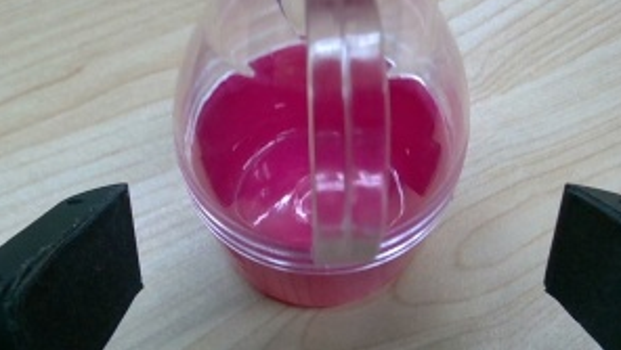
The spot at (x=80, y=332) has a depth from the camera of 7.1 cm.
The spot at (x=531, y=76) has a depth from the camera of 16.6 cm.
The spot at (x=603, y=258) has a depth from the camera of 8.0 cm.
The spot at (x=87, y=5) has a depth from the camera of 18.8 cm.
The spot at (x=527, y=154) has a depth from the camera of 15.1 cm.
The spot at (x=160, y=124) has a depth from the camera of 15.9 cm.
